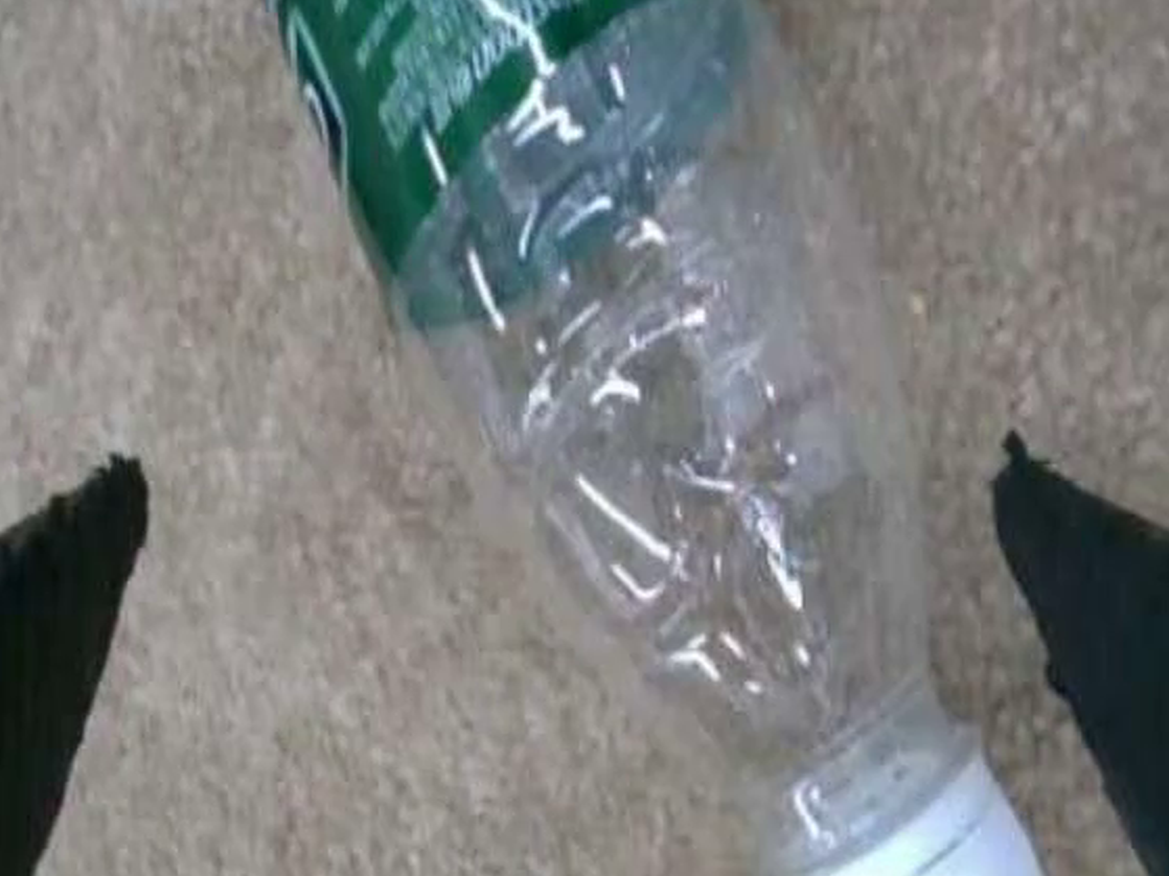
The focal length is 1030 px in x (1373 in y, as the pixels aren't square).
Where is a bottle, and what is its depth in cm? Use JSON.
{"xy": [615, 239], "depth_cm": 12.7}
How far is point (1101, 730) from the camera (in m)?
0.10
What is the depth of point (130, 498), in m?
0.12
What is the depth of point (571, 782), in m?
0.19
